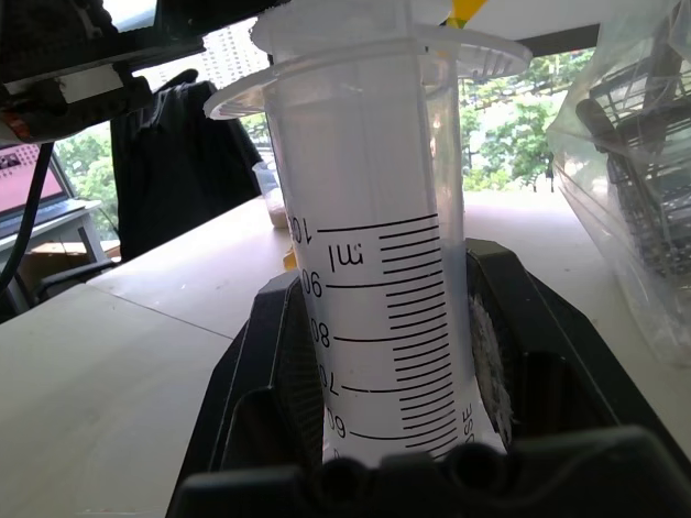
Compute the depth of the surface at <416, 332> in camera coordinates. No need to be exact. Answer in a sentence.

The distance between the camera and the surface at <416, 332> comes out to 3 inches.

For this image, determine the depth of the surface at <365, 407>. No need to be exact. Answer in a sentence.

Relative to the camera, the surface at <365, 407> sits at a depth of 3 inches.

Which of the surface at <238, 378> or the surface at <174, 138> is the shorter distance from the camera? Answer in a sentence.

From the camera's viewpoint, the closer of the surface at <238, 378> and the surface at <174, 138> is the surface at <238, 378>.

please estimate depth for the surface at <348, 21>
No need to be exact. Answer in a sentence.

The surface at <348, 21> has a depth from the camera of 3 inches.

